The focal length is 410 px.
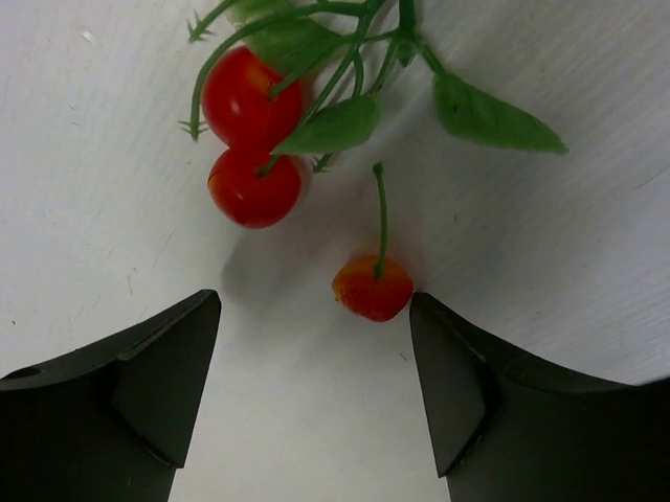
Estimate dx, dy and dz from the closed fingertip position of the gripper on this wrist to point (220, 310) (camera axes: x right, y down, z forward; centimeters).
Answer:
(-3.5, 0.4, 0.6)

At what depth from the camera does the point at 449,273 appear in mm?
138

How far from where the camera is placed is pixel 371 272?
0.136 meters

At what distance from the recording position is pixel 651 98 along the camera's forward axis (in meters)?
0.097

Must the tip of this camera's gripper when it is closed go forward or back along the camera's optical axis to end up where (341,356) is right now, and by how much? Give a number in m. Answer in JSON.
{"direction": "forward", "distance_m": 0.024}

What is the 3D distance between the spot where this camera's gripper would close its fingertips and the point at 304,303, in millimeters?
8

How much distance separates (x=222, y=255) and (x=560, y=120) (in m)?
0.111

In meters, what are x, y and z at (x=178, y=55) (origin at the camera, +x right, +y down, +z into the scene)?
(-0.039, -0.052, 0.106)

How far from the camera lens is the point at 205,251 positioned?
0.482 feet

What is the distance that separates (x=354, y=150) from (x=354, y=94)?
1.7 centimetres

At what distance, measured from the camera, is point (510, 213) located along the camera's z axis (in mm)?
121

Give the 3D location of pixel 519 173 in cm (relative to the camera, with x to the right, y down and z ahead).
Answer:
(5.3, -2.3, 11.3)

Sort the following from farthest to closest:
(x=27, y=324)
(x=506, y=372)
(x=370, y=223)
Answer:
(x=27, y=324) > (x=370, y=223) > (x=506, y=372)

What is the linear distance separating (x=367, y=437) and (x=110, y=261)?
0.490 ft

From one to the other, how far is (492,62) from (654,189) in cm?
5.9

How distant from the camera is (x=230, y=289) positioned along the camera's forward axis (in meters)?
0.157

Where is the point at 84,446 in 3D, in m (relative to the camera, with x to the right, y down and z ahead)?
(-0.042, 0.033, 0.070)

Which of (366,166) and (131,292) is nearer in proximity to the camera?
(366,166)

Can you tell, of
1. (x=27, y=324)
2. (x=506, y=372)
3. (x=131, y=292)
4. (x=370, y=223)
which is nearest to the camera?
(x=506, y=372)

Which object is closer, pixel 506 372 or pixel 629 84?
pixel 506 372

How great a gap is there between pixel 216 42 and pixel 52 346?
17.6cm

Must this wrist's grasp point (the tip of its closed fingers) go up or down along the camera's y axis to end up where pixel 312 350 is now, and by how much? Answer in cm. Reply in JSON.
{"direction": "down", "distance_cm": 2.4}

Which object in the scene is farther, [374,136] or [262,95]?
[374,136]

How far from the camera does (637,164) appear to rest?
0.352 feet

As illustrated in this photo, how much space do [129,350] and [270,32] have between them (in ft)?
0.247

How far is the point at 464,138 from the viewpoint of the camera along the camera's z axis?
0.310 feet

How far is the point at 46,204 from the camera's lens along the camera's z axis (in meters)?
0.144
